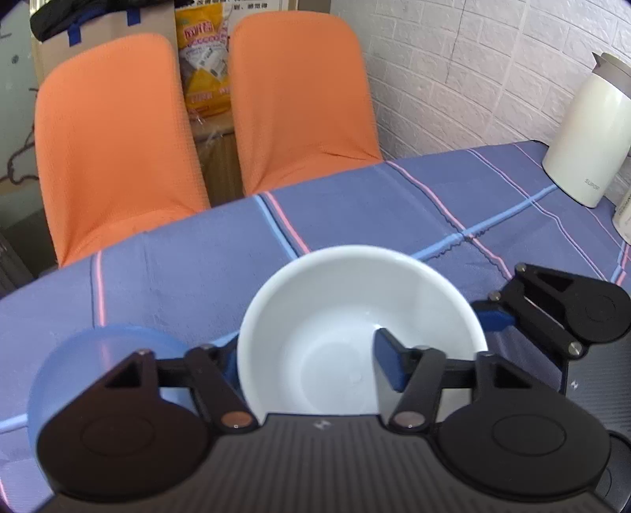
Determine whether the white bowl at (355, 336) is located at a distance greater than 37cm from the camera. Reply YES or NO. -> NO
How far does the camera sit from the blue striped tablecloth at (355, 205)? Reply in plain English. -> The blue striped tablecloth at (355, 205) appears at a camera distance of 25.0cm.
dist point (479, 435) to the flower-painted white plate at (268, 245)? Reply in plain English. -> The camera can't see the flower-painted white plate from here.
